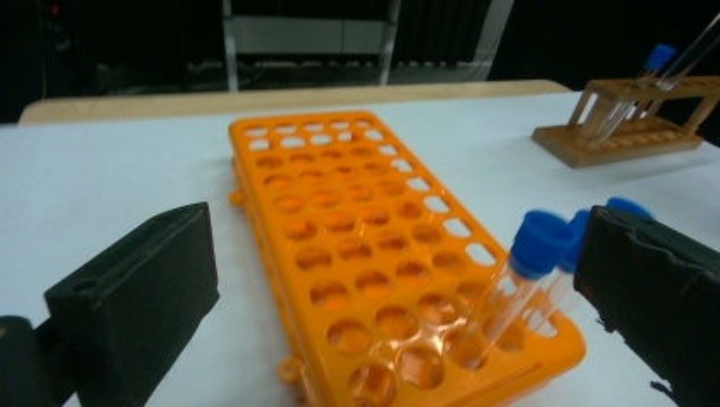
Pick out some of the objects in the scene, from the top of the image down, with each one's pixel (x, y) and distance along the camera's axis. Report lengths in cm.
1. test tube with blue cap: [663, 53], 34.4 cm
2. wooden test tube rack: [642, 134], 46.1 cm
3. test tube with blue cap: [542, 239], 10.8 cm
4. orange plastic test tube rack: [371, 263], 18.7 cm

